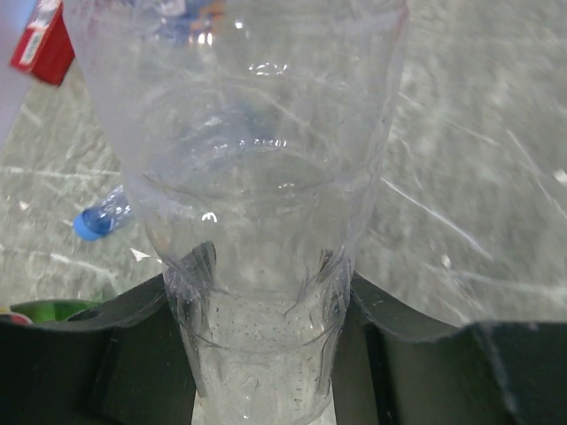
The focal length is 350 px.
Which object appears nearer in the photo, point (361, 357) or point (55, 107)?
point (361, 357)

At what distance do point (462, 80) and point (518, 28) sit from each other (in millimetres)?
63

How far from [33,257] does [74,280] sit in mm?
75

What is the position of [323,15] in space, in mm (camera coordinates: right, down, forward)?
(41, -197, 340)

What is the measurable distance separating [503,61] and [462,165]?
10.0cm

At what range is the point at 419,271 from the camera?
27.9 centimetres

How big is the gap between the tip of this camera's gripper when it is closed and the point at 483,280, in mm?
199

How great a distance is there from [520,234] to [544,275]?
0.034 metres

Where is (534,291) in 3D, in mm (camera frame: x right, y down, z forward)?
(186, 57, 252)

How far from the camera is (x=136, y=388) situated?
2.76 inches

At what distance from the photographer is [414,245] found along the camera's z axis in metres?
0.284

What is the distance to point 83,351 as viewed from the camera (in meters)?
0.051

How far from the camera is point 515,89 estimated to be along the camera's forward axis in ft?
0.943

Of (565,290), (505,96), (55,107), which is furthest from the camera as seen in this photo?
(55,107)

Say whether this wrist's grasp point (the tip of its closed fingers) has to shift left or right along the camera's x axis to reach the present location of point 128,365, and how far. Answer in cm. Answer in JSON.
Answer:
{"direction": "left", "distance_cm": 2.3}

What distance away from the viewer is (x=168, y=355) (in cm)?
8.9

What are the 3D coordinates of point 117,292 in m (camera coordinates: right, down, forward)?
(-0.173, 0.082, 0.362)

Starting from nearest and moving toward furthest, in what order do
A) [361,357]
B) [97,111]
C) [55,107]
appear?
1. [361,357]
2. [97,111]
3. [55,107]

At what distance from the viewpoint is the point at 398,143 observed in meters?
0.308

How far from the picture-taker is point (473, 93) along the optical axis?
0.297m

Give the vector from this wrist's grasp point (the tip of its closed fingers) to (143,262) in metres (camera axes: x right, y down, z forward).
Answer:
(-0.139, 0.032, 0.211)

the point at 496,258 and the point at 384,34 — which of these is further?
the point at 384,34

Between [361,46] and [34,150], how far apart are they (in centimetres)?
42.6

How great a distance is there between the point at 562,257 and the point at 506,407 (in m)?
0.290

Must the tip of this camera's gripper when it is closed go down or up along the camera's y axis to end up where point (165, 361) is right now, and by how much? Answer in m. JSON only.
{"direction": "down", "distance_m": 0.019}

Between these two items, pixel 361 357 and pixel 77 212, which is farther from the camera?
pixel 77 212

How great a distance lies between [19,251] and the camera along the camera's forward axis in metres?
0.419
